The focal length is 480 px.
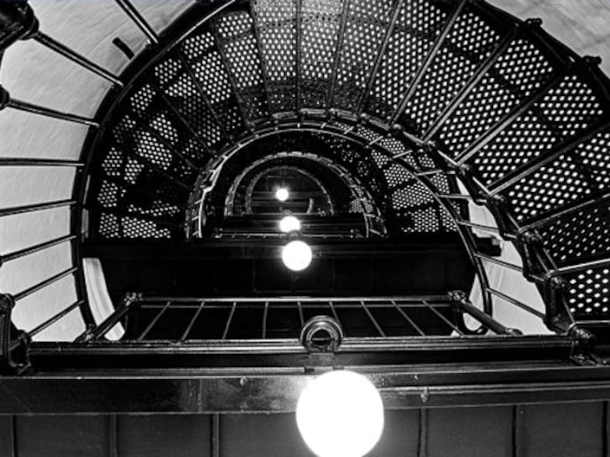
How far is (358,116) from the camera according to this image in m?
3.39

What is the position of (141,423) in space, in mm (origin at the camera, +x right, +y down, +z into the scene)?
(-693, 829, 2014)

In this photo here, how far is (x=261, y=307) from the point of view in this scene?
16.4 ft

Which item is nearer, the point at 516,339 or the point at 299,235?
the point at 516,339

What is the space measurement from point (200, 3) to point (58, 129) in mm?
1331

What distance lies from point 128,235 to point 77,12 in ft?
7.86

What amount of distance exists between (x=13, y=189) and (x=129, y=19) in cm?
137

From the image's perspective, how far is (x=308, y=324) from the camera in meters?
2.01

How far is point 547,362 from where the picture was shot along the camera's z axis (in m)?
2.24

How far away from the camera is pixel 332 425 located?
1513 millimetres

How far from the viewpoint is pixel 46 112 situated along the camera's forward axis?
2.01m

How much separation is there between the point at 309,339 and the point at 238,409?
407 millimetres

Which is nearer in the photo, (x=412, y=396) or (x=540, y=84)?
(x=412, y=396)

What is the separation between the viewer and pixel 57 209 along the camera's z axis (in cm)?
382

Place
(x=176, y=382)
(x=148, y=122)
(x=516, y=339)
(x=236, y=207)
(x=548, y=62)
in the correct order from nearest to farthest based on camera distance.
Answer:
(x=176, y=382)
(x=516, y=339)
(x=548, y=62)
(x=148, y=122)
(x=236, y=207)

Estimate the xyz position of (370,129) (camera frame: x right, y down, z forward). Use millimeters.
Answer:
(474, -720, 3468)

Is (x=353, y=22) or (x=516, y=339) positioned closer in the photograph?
(x=516, y=339)

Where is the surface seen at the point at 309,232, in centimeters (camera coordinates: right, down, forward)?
(7, 6, 717)

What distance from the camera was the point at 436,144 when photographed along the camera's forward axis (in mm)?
3197

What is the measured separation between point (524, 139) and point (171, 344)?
2445 mm

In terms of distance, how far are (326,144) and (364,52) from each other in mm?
4173

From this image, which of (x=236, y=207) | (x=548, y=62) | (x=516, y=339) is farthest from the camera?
(x=236, y=207)

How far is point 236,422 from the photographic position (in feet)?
6.64
